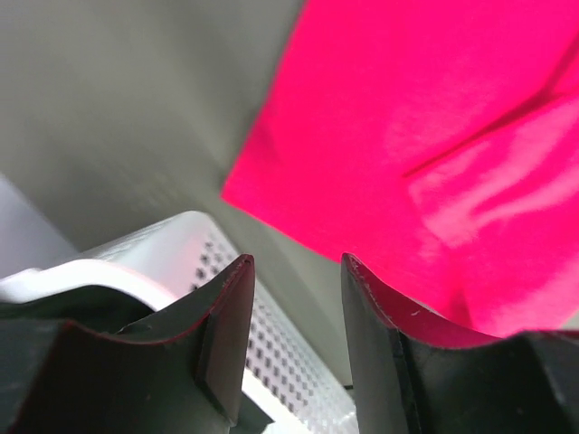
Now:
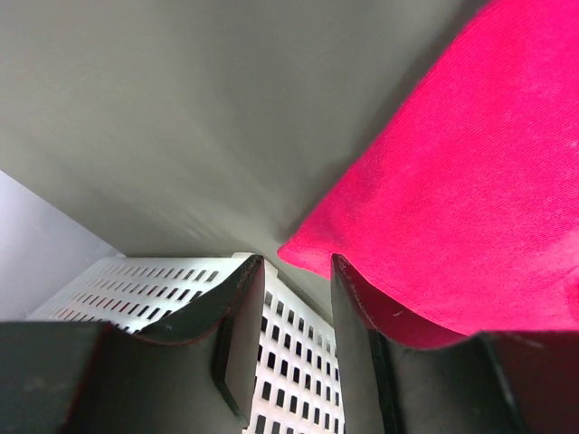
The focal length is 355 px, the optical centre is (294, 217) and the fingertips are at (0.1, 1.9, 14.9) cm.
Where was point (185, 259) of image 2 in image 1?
[137, 232]
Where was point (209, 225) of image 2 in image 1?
[169, 189]
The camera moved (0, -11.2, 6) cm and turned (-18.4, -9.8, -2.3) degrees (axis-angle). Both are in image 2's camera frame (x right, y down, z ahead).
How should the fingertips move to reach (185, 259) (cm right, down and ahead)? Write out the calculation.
In image 1: (137, 232)
Lens distortion: small
Without the rotation = (137, 232) rotated by (18.4, 9.8, 2.3) degrees = (203, 113)
Parallax in y = 113 - 259 = -146 px
Pixels from centre = 113 - 217 = -104 px
Depth = (focal length * move down - pixels from centre * move ahead) / parallax = (355 * (-11.2) - (-104) * 6) / (-146) = (-3976 - (-624)) / (-146) = -3352 / (-146) = 23.0 cm
Right of the camera = (x - centre x) * depth / focal length = (185 - 294) * 23.0 / 355 = -7.1 cm
Down from the camera = (y - centre y) * depth / focal length = (259 - 217) * 23.0 / 355 = 2.7 cm
From the fingertips = (right, down, depth) - fingertips = (-7.1, 2.7, 23.0) - (0.1, 1.9, 14.9) = (-7.2, 0.8, 8.1) cm
Would closing now pinch that exact spot? no
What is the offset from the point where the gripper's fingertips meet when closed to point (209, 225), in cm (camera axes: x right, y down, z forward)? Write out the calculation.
In image 1: (169, 189)
Lens distortion: small
Without the rotation = (169, 189) rotated by (18.4, 9.8, 2.3) degrees = (231, 67)
Parallax in y = 67 - 225 = -158 px
Pixels from centre = 67 - 217 = -150 px
Depth = (focal length * move down - pixels from centre * move ahead) / parallax = (355 * (-11.2) - (-150) * 6) / (-158) = (-3976 - (-900)) / (-158) = -3076 / (-158) = 19.5 cm
Right of the camera = (x - centre x) * depth / focal length = (209 - 294) * 19.5 / 355 = -4.7 cm
Down from the camera = (y - centre y) * depth / focal length = (225 - 217) * 19.5 / 355 = 0.4 cm
From the fingertips = (right, down, depth) - fingertips = (-4.7, 0.4, 19.5) - (0.1, 1.9, 14.9) = (-4.8, -1.5, 4.6) cm
Would closing now pinch that exact spot? no
